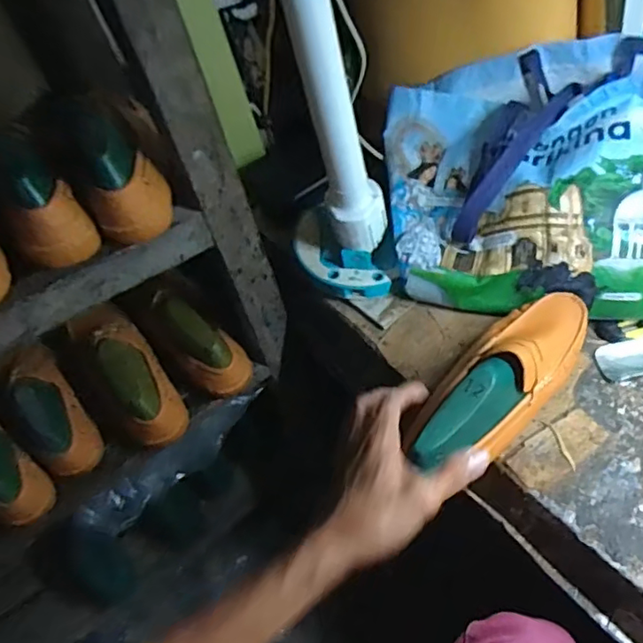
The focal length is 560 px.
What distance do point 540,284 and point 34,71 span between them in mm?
693

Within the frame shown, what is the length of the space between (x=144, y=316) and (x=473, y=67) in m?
0.538

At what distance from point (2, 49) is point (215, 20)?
0.820 ft

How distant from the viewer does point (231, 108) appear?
0.849 metres

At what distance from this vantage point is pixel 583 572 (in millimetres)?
508

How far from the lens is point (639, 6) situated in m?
0.817

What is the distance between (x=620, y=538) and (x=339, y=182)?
0.470m

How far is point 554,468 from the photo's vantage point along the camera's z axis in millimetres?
545

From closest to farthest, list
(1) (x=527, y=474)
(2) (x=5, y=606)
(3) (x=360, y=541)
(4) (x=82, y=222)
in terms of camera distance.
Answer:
(3) (x=360, y=541), (1) (x=527, y=474), (4) (x=82, y=222), (2) (x=5, y=606)

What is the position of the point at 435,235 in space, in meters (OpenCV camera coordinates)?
(0.142, -0.100, 0.691)

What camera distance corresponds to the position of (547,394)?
56.3cm

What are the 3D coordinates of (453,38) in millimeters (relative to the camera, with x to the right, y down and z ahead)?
(165, -330, 723)

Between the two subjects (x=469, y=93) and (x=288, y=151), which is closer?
(x=469, y=93)

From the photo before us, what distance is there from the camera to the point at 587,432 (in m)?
0.564

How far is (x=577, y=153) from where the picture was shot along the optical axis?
638 millimetres

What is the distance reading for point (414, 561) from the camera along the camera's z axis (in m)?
0.991

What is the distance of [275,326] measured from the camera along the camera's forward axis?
0.823m

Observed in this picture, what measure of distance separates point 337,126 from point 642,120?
34.5 cm

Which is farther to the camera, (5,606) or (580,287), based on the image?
(5,606)

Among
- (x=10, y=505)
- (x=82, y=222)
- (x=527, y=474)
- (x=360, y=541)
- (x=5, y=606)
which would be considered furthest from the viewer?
(x=5, y=606)

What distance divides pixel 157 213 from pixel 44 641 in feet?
2.480

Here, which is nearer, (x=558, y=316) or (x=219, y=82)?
(x=558, y=316)

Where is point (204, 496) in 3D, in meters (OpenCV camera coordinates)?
(-0.194, 0.305, 0.983)
